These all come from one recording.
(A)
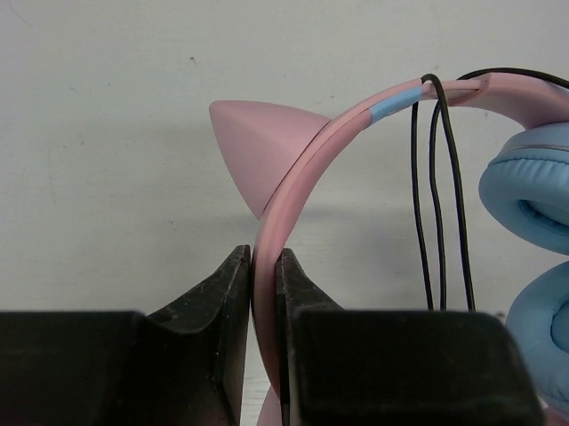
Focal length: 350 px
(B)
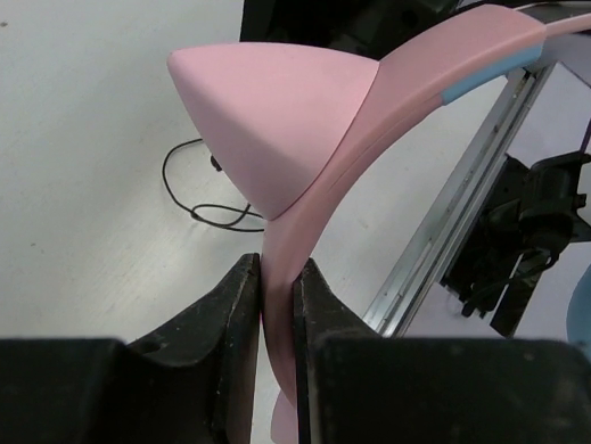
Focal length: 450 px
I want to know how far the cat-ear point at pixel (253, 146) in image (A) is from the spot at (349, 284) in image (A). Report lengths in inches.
9.3 inches

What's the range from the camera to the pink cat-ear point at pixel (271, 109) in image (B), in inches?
4.1 inches

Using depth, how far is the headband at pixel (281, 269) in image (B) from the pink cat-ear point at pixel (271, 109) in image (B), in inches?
1.7 inches

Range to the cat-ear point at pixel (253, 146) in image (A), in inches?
5.0 inches

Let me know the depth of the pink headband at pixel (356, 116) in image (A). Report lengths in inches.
5.0 inches

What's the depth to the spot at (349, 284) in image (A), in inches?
13.1 inches

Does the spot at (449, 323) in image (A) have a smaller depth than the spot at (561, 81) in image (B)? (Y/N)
Y

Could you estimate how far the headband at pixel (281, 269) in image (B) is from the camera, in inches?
4.8 inches

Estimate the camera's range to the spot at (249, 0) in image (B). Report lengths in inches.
7.7 inches

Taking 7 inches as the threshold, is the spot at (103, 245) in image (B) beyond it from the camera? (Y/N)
Y

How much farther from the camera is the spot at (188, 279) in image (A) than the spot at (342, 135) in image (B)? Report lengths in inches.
8.7 inches

